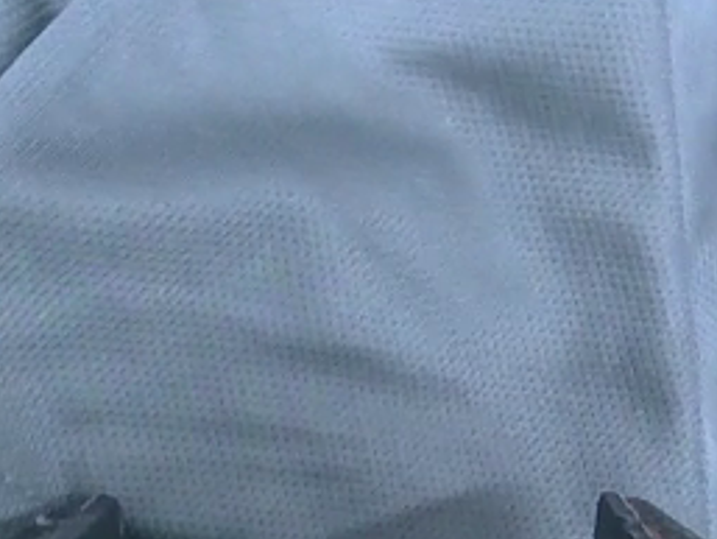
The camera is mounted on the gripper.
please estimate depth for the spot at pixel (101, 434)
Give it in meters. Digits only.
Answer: 0.142
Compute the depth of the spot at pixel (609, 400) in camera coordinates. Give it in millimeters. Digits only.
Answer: 158
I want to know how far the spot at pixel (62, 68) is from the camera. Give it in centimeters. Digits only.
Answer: 14.9
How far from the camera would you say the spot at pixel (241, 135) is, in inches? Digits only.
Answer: 6.0
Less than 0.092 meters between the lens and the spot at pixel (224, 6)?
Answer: No
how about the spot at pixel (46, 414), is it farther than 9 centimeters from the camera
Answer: Yes
